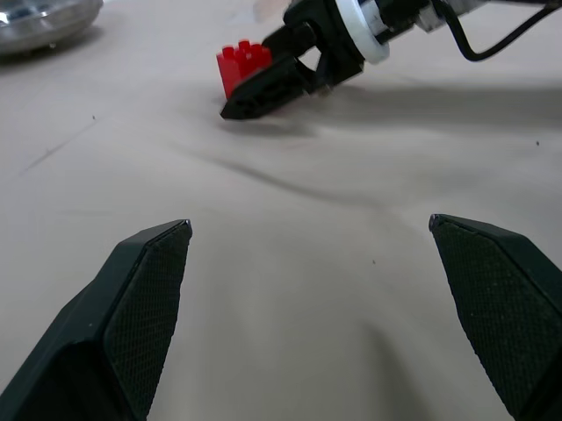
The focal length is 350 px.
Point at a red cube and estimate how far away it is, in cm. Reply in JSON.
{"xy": [241, 65], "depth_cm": 23.9}
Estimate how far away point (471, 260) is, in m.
0.08
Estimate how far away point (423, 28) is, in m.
0.22
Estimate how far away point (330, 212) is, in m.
0.18
